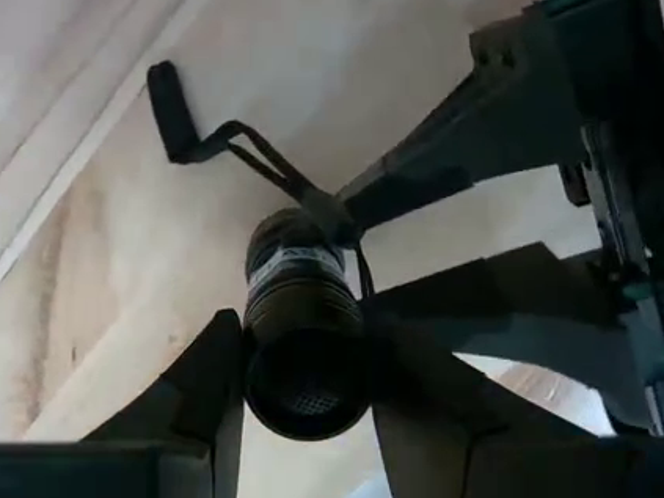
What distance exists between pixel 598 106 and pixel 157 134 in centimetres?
14.1

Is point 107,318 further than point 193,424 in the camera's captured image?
Yes

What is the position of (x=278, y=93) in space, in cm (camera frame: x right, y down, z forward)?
(-2.0, -5.7, 18.9)

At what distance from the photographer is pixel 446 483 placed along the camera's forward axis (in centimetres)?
6.7

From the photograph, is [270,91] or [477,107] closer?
[477,107]

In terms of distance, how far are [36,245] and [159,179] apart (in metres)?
0.055

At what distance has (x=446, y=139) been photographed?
119mm

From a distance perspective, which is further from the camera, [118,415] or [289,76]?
[289,76]

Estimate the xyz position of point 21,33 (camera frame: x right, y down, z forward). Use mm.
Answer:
(-111, -77, 171)

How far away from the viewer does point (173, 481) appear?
4.0 centimetres

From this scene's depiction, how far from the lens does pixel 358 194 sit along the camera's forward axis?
0.425 ft

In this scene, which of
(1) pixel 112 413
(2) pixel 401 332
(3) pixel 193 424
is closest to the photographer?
(3) pixel 193 424

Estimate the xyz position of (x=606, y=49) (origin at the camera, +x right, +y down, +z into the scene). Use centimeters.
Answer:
(5.3, -3.9, 10.6)

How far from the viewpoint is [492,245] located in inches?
8.38

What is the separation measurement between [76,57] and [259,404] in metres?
0.151

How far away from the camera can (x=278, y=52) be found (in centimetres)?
18.6

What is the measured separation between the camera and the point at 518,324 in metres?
0.131

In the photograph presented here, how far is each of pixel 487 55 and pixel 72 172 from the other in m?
0.146

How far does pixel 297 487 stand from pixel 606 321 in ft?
0.494

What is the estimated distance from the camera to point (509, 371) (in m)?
0.223

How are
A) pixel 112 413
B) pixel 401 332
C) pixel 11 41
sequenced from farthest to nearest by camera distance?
1. pixel 112 413
2. pixel 11 41
3. pixel 401 332

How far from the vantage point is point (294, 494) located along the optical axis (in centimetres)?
21.9
